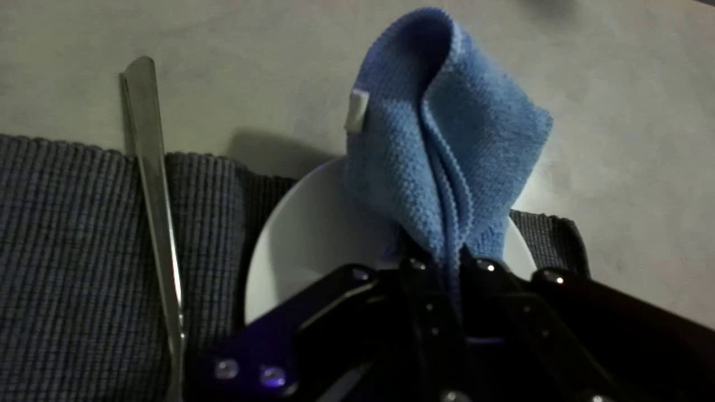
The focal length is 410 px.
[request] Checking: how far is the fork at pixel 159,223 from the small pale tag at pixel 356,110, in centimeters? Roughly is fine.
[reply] 8
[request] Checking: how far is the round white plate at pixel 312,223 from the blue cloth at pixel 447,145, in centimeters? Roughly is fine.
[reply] 6
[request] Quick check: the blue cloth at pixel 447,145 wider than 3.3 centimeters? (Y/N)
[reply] Y.
